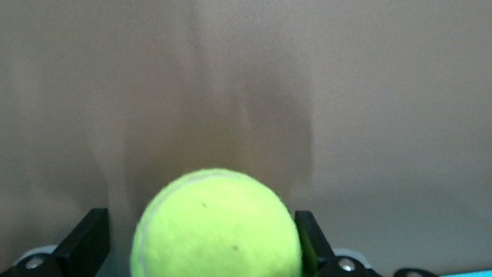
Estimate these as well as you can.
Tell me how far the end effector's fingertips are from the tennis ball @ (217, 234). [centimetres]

Something like 4 centimetres.

